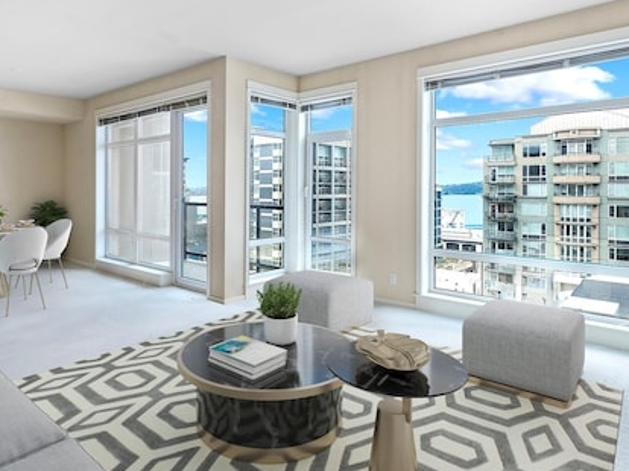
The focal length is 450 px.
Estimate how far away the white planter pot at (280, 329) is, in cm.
228.1
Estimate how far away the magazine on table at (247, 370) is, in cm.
200.4
